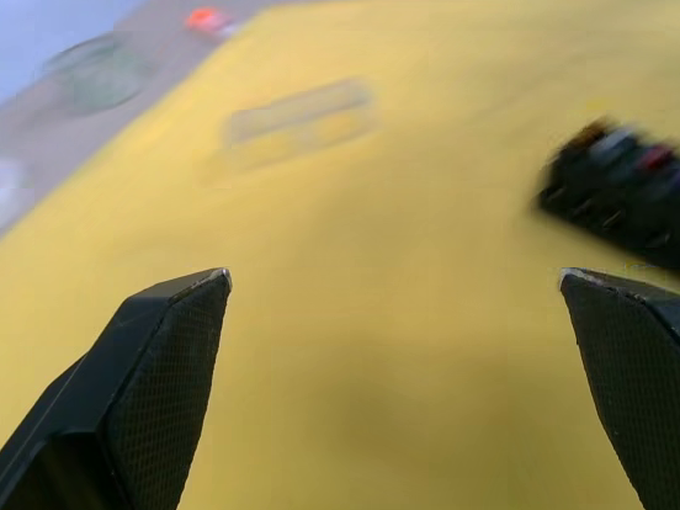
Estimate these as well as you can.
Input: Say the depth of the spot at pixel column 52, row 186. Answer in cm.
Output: 38.0 cm
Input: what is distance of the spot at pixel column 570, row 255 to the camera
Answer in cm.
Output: 20.7 cm
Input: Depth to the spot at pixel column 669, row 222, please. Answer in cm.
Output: 18.1 cm
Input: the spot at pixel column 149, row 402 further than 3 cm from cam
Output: yes
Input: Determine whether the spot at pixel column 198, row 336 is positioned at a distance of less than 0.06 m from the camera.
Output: no
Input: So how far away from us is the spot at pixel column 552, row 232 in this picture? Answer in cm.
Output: 22.0 cm
